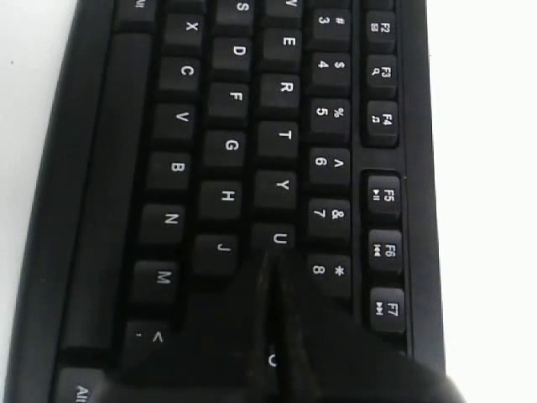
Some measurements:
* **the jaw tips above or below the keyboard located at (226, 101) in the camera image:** Below.
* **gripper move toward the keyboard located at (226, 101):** Left by 16 mm; up by 49 mm; forward by 51 mm.
